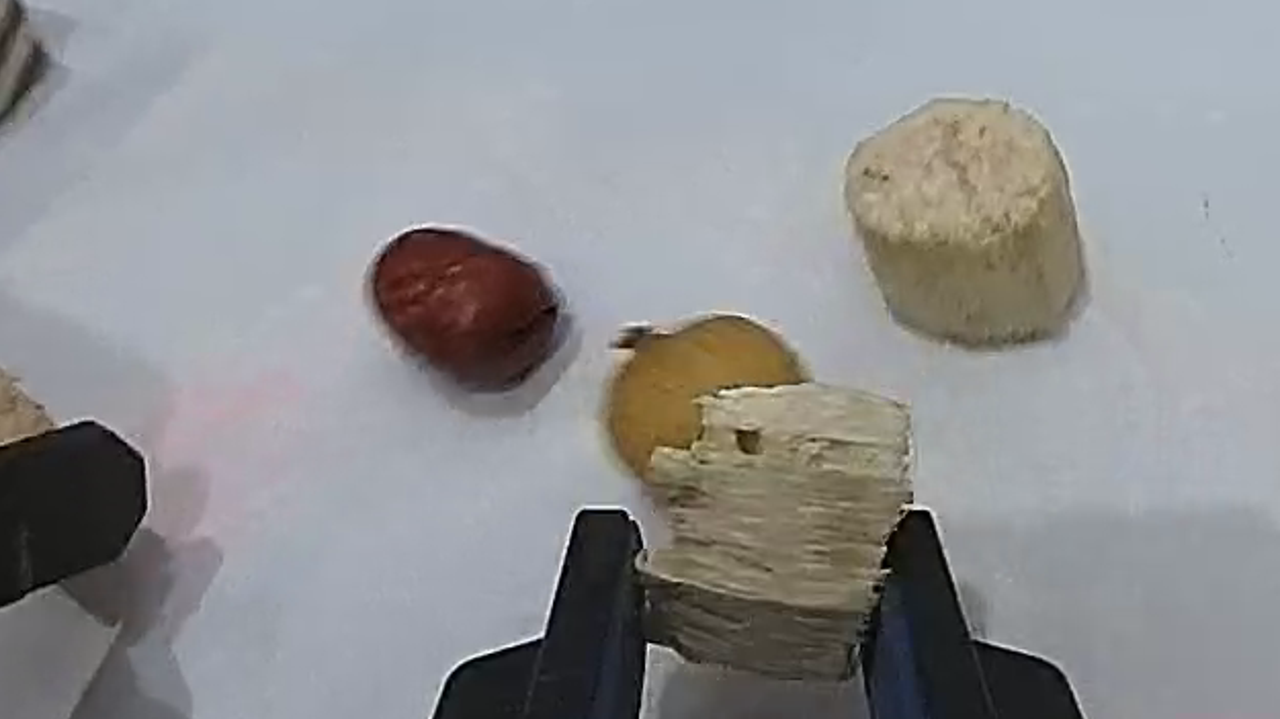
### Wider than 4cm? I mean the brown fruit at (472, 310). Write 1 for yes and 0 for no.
0

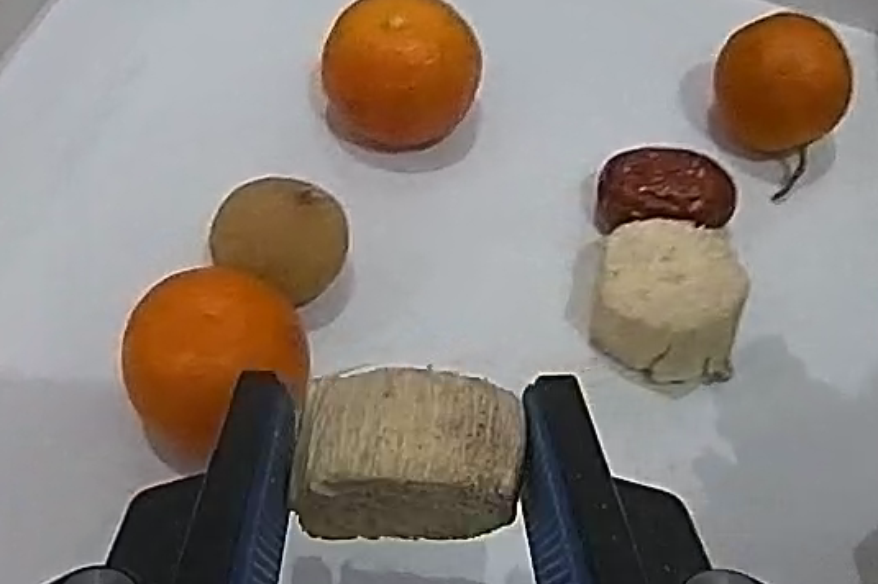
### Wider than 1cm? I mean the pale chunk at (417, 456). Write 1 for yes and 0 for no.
1

